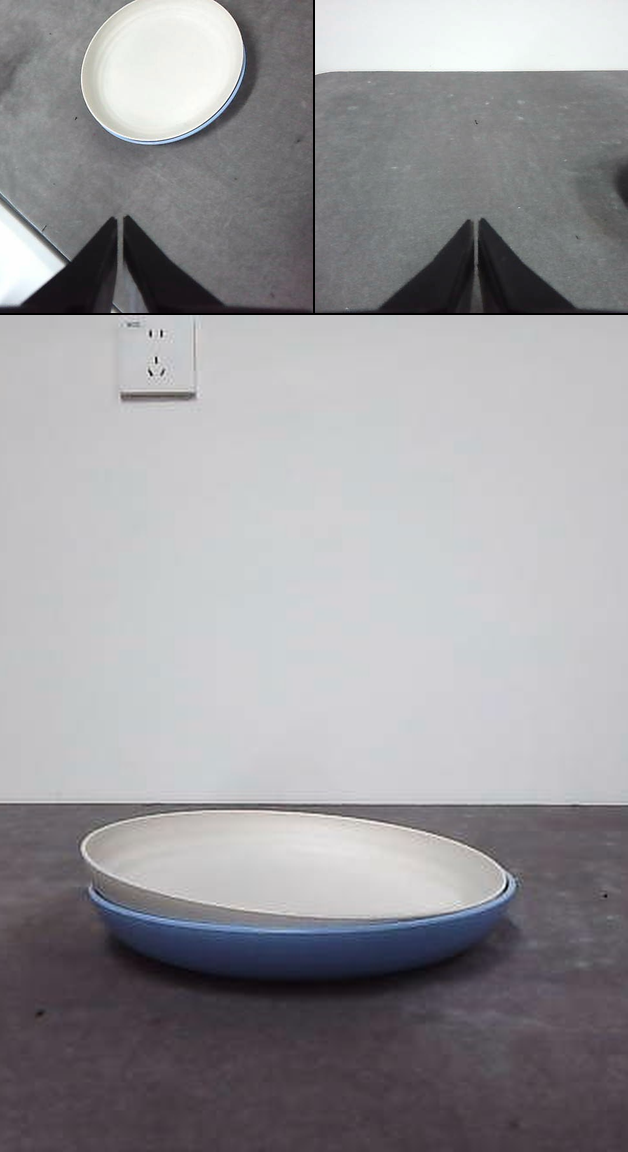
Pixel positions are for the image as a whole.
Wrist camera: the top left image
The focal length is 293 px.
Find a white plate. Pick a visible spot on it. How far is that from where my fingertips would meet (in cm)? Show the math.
Where the fingertips would meet: pixel (121, 226), depth ≈ 12.3 cm
White plate: pixel (162, 68), depth ≈ 39.1 cm
Forward = object depth − fingertip depth = 39.1 − 12.3 = 26.8 cm
Right of the fingertips ≈ 5.7 cm
Down from the fingertips ≈ -14.5 cm
Straight-line distance = √(forward² + right² + down²) = √(26.8² + 5.7² + (-14.5)²) = 31.0 cm
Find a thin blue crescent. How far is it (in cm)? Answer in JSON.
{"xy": [236, 89], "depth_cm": 32.1}
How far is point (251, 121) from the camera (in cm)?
33.1
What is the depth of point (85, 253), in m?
0.090
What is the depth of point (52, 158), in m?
0.418
